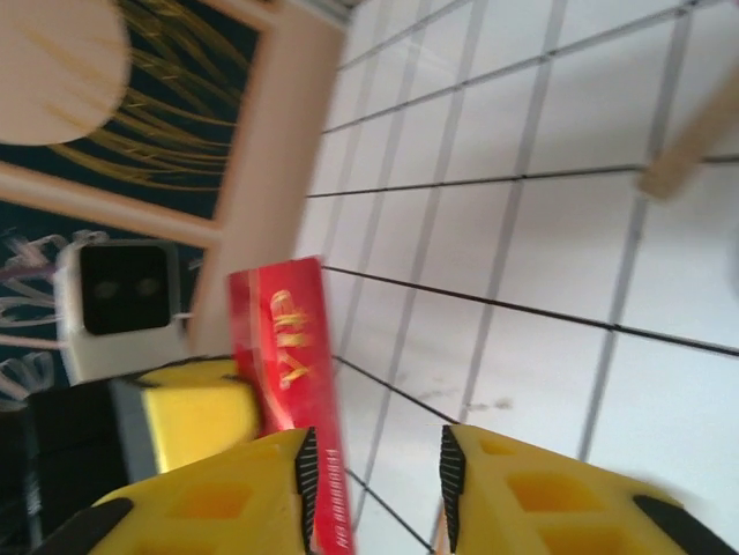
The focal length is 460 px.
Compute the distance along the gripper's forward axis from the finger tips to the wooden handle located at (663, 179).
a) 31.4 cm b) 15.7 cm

b)

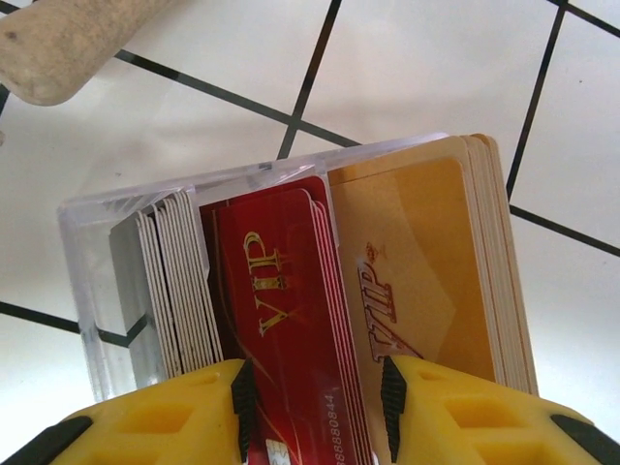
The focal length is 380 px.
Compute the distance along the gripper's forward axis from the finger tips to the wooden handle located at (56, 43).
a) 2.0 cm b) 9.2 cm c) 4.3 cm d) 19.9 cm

c)

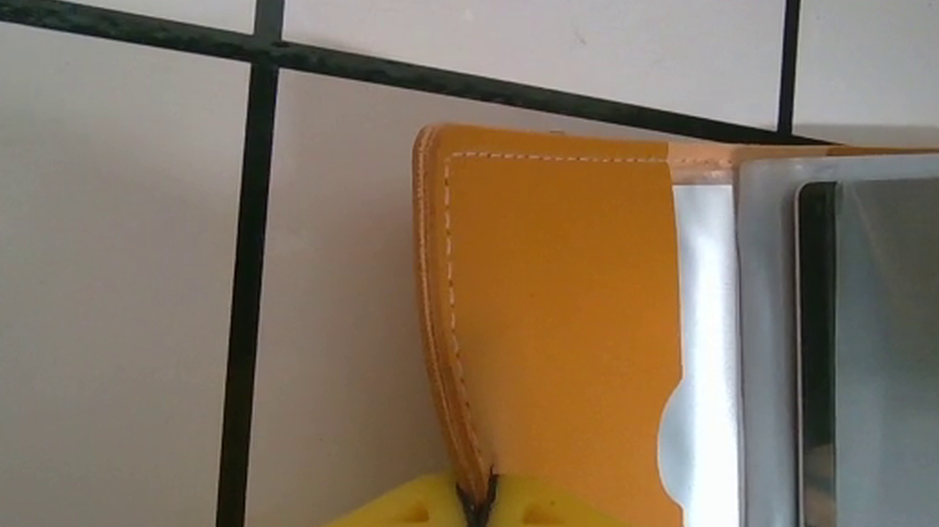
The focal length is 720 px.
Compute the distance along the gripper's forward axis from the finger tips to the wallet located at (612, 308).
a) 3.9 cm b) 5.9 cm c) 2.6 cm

c)

